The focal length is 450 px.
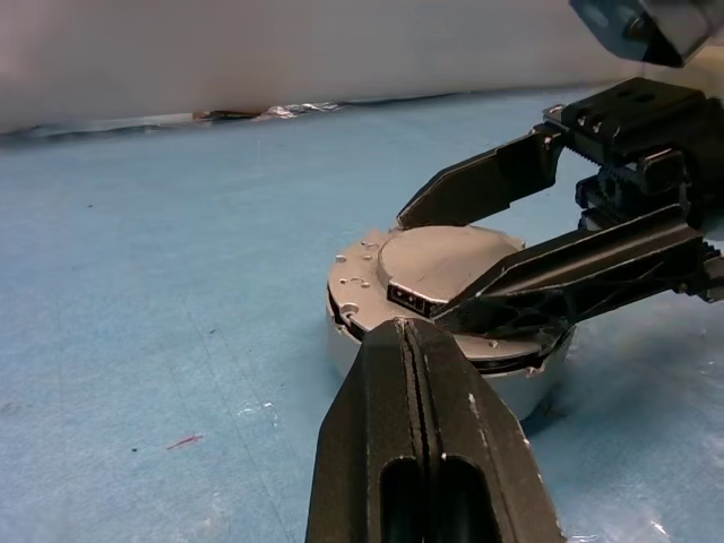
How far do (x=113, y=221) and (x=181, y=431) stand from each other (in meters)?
0.208

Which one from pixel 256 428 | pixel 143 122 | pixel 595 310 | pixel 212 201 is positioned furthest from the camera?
pixel 143 122

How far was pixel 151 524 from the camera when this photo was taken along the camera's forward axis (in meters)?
0.132

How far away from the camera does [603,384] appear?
0.189 metres

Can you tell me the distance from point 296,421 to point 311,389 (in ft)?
0.053

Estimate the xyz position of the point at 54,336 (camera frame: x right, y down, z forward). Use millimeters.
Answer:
(-144, 28, 203)

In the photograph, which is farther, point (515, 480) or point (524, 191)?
point (524, 191)

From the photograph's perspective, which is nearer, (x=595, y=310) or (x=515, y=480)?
(x=515, y=480)

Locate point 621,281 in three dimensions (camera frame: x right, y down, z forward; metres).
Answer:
(0.071, 0.001, 0.121)

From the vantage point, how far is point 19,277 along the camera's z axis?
24.4 centimetres

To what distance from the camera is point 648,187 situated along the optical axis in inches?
5.21

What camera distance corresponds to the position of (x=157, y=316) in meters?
0.218

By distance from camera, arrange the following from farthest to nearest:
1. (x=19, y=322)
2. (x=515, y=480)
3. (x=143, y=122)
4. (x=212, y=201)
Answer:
1. (x=143, y=122)
2. (x=212, y=201)
3. (x=19, y=322)
4. (x=515, y=480)

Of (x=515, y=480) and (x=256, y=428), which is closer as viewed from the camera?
(x=515, y=480)

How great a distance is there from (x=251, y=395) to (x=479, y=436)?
0.132 m

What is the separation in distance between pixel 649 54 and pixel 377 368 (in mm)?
129

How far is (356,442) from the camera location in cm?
6.3

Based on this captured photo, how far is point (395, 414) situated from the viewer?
0.217ft

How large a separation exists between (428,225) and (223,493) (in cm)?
12.4

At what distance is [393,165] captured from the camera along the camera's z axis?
0.431m

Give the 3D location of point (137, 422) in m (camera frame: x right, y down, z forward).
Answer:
(-0.084, 0.055, 0.163)

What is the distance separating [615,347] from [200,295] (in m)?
0.208

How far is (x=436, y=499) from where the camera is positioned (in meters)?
0.061
